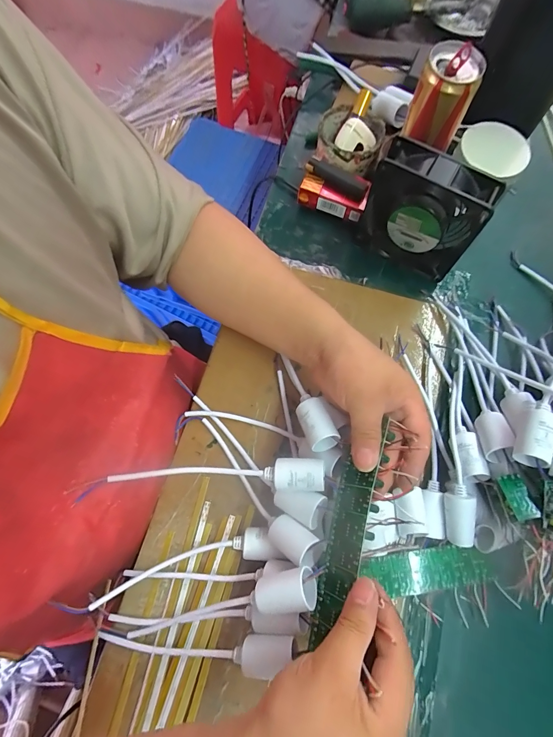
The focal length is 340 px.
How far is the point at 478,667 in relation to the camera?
0.284 meters

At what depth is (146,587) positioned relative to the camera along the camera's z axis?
31.7 centimetres

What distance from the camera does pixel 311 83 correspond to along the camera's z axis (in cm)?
53.6

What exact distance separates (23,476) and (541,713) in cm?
47.6

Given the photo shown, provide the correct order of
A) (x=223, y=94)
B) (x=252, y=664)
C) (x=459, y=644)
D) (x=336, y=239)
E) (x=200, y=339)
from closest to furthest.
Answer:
(x=252, y=664)
(x=459, y=644)
(x=336, y=239)
(x=200, y=339)
(x=223, y=94)

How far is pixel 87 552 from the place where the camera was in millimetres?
270

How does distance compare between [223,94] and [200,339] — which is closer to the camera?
[200,339]

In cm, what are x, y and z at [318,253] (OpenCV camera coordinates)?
(5.6, -14.1, 43.1)

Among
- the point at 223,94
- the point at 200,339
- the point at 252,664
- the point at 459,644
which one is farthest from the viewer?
the point at 223,94

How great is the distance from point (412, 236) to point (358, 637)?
37.7 centimetres

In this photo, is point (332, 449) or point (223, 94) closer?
point (332, 449)

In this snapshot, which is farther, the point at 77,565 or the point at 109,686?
the point at 109,686

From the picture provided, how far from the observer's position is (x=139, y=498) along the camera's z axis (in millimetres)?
307

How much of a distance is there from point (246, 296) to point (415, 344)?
20.5 centimetres

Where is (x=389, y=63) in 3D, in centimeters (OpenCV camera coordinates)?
(16.2, -42.4, 49.5)

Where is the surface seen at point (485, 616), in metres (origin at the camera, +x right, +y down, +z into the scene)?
(0.199, 0.235, 0.290)

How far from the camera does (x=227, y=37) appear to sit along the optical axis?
1.033 meters

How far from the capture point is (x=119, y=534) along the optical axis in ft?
0.969

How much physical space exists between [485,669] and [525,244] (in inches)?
20.52

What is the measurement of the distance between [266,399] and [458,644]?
0.301 metres

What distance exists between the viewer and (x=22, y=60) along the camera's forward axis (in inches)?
8.05

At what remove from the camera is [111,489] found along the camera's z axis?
28.6 cm

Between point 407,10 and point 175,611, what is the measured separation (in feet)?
2.686
